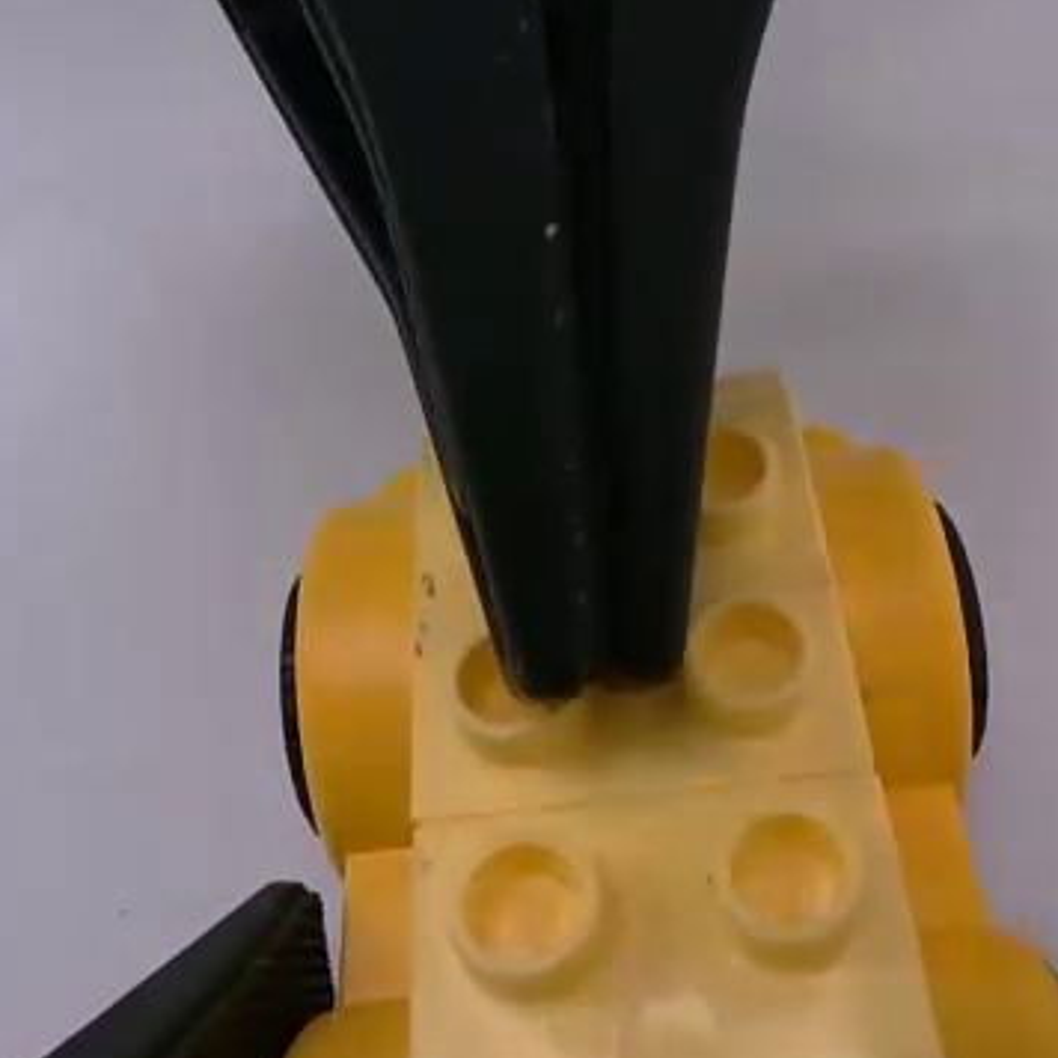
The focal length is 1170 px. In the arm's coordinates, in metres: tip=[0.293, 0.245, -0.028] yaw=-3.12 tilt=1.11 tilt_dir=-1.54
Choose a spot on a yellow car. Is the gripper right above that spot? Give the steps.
Yellow car: pixel (670, 988)
Spot straight below the gripper: (695, 949)
Error right in the image ≈ -0.001 m
Error up in the image ≈ -0.009 m
Image right, in the arm's axes = (cos(yaw), sin(yaw)) = (cos(-3.12), sin(-3.12)) = (-1.000, -0.022)
Image up, in the arm's axes = (-sin(yaw), cos(yaw)) = (0.022, -1.000)
Move = error right * image right + error up * image up = -0.001 * (-1.000, -0.022) + (-0.009) * (0.022, -1.000) = (0.001, 0.009) m
New position = tip + move = (0.293, 0.245) + (0.001, 0.009) = (0.294, 0.254) m
Length of the move = sqrt(0.001^2 + 0.009^2) = 0.009 m
Lined up (within 0.02 m)? 0.009 < 0.02, so yes
